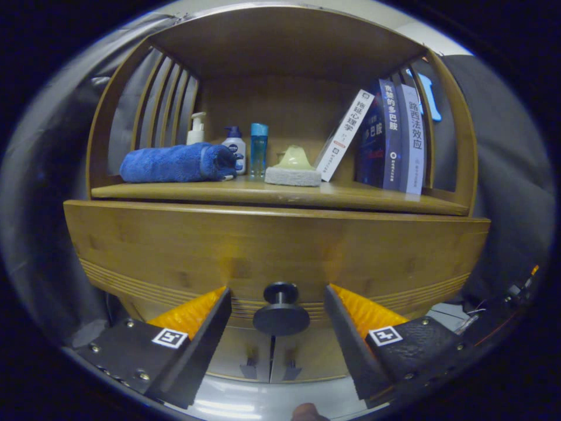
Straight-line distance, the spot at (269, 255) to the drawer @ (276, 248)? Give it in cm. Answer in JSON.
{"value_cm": 0.9}
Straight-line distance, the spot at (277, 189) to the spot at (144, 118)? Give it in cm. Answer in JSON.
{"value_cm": 31.9}
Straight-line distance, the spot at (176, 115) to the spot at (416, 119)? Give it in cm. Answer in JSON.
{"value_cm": 51.9}
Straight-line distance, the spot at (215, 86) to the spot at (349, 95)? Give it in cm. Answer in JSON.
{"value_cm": 40.5}
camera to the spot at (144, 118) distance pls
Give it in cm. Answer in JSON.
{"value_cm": 25.0}
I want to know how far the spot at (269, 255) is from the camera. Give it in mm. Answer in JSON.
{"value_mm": 141}
